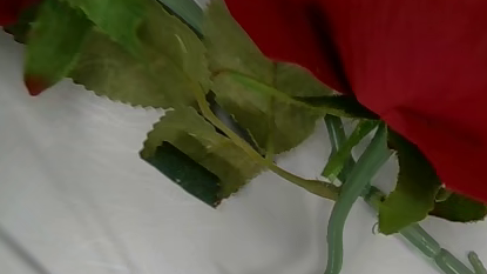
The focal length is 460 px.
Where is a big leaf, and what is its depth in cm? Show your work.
Location: (258, 94)
Edges: (205, 42), (310, 133)
Size in pixels = sqrt((310 - 205)^2 + (133 - 42)^2) = 139 px
Physical size: about 3.3 cm
Distance = focal length * physical size / size in pixels = 460 * 3.3 / 139 = 10.9 cm
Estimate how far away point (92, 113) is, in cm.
14.0
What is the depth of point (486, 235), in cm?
13.6
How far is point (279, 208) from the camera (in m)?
0.144
